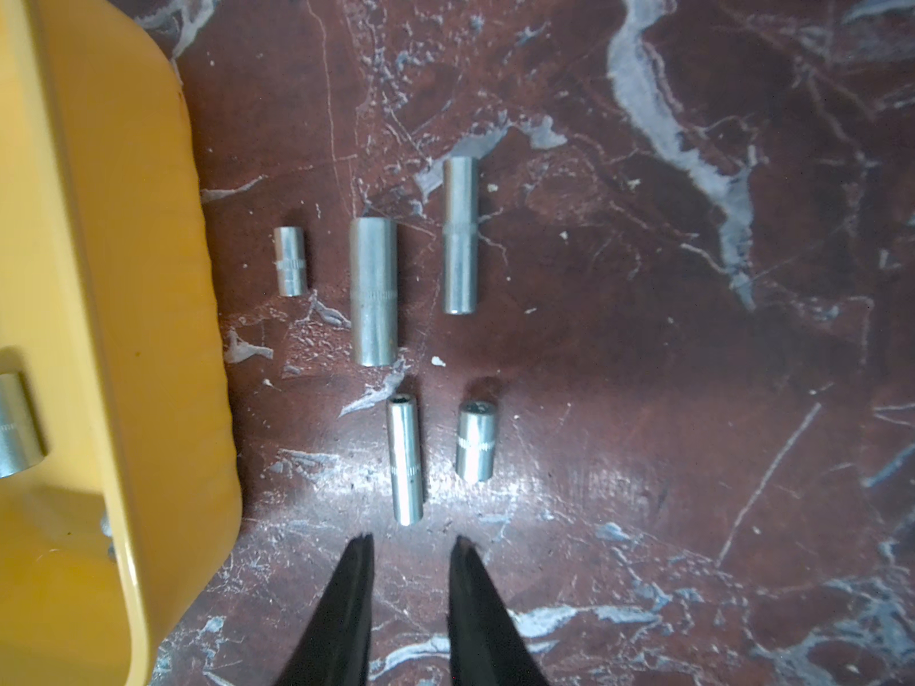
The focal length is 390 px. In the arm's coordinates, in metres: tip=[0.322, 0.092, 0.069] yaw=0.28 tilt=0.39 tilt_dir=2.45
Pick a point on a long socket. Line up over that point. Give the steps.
Long socket: at (372, 236)
Going straight down, the gripper lands at: (444, 451)
Gap right in the image: about -0.023 m
Gap up in the image: about 0.078 m
Image right, in the arm's axes = (cos(yaw), sin(yaw)) = (cos(0.28), sin(0.28)) = (0.961, 0.276)
Image up, in the arm's axes = (-sin(yaw), cos(yaw)) = (-0.276, 0.961)
Move = gap right * image right + gap up * image up = -0.023 * (0.961, 0.276) + 0.078 * (-0.276, 0.961) = (-0.044, 0.069) m
New position = tip + move = (0.322, 0.092) + (-0.044, 0.069) = (0.278, 0.161) m
Length of the move = sqrt((-0.044)^2 + 0.069^2) = 0.082 m
Lined up already (within 0.02 m)? 0.082 >= 0.02, so no
